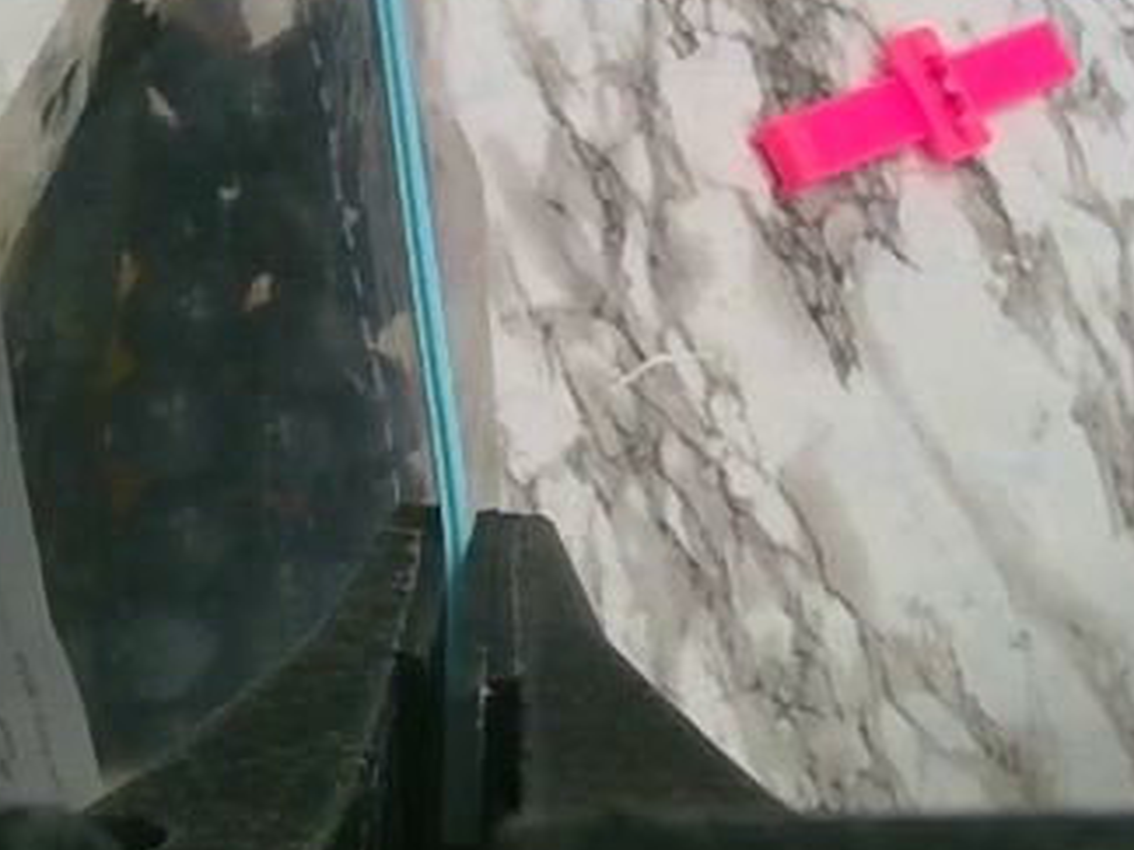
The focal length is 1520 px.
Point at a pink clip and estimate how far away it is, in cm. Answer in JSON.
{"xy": [929, 103], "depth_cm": 53.8}
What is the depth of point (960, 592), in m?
0.496
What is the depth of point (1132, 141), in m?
0.600
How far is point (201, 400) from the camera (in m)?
0.195
